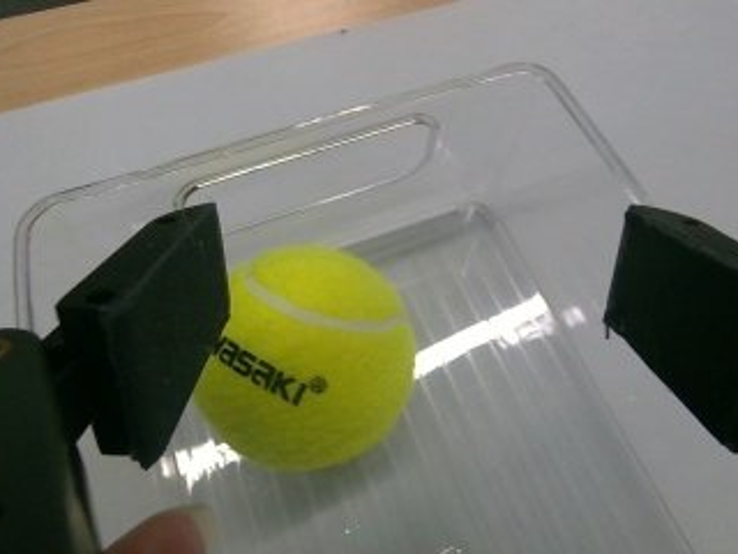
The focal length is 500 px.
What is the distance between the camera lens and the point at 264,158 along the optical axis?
0.15 meters

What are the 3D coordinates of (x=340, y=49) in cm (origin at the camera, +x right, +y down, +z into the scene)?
(-1.5, -11.9, 26.2)

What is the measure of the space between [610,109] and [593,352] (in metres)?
0.13

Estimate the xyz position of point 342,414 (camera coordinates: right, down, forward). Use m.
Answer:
(-0.007, 0.037, 0.134)

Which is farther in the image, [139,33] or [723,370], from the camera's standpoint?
[139,33]

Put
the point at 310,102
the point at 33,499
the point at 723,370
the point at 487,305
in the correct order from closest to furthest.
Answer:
1. the point at 33,499
2. the point at 723,370
3. the point at 487,305
4. the point at 310,102

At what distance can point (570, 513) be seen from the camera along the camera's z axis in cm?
16.5

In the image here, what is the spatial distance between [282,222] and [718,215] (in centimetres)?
19.5

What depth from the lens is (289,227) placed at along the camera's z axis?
212 millimetres

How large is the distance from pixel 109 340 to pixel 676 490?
186 mm

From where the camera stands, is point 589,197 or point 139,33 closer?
point 589,197

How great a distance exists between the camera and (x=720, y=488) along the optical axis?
0.557 ft

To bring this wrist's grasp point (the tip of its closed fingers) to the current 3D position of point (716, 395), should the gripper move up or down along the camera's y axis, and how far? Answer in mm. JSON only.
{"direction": "down", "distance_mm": 23}

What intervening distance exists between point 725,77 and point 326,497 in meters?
0.29

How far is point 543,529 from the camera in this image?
0.535 ft

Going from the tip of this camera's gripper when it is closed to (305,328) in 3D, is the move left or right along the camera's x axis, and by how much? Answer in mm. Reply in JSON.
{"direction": "left", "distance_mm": 25}

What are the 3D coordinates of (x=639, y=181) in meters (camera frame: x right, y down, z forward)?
(0.126, -0.045, 0.228)

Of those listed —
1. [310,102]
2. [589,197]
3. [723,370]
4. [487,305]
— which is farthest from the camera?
[310,102]

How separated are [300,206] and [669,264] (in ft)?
0.52

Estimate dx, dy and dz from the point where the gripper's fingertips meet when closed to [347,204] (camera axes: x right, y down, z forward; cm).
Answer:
(-1.8, -2.7, 11.0)

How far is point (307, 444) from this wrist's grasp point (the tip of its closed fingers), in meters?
0.06

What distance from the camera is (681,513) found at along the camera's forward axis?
166 mm

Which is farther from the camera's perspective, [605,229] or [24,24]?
[24,24]

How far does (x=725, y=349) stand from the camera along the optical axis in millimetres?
75

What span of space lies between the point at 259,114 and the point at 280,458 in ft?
0.55

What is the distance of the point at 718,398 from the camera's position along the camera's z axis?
76 mm

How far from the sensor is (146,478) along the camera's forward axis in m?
0.17
